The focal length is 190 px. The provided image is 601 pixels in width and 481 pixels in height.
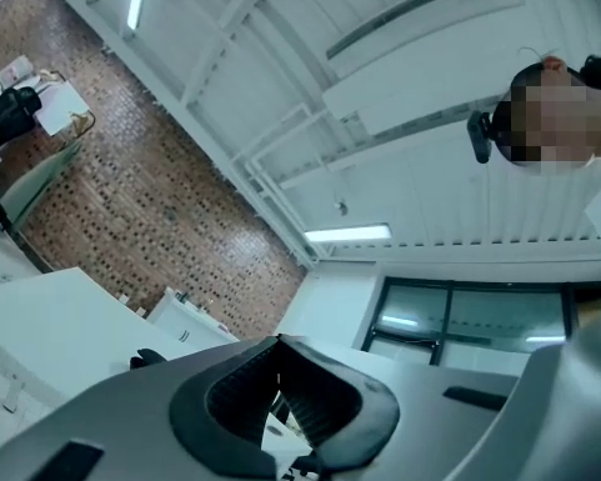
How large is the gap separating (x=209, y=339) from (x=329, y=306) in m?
1.633

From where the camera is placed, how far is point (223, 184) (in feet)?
7.715

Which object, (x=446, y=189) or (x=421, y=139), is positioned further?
(x=446, y=189)

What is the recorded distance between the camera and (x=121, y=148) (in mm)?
1441

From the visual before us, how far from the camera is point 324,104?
1581 mm

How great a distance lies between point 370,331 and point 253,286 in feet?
5.588

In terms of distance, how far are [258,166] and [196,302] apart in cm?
185.7

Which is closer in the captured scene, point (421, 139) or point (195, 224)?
point (421, 139)

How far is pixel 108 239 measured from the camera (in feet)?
4.504

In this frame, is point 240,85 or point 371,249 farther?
point 371,249

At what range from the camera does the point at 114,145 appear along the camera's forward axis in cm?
137.7

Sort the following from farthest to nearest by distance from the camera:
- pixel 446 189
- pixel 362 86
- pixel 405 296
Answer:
pixel 405 296 → pixel 446 189 → pixel 362 86

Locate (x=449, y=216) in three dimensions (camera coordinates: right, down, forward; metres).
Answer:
(1.633, -0.257, 1.841)

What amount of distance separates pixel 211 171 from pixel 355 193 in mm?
1847

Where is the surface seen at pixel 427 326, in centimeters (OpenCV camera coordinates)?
(152.8, 100.1, 196.1)

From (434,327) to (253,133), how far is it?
3.208 metres

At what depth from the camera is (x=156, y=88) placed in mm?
1637

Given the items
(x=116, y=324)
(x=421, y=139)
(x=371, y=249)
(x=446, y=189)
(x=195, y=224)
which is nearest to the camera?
(x=116, y=324)

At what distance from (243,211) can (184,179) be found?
0.899 metres

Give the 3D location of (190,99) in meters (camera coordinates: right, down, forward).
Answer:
(-1.372, -1.870, 1.877)

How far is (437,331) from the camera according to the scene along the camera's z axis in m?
1.844

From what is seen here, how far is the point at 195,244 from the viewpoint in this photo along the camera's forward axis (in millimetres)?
2068

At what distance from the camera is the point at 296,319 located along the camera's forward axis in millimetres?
2757
